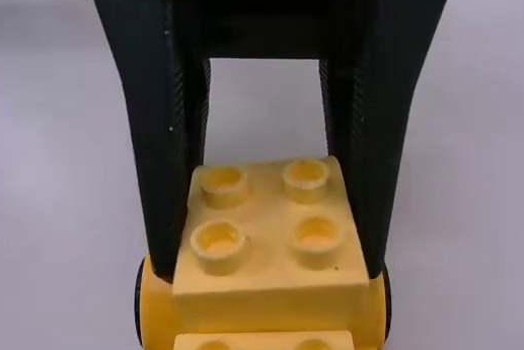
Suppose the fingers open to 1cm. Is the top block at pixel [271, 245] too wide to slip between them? Yes
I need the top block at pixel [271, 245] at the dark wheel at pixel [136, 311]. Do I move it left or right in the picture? left
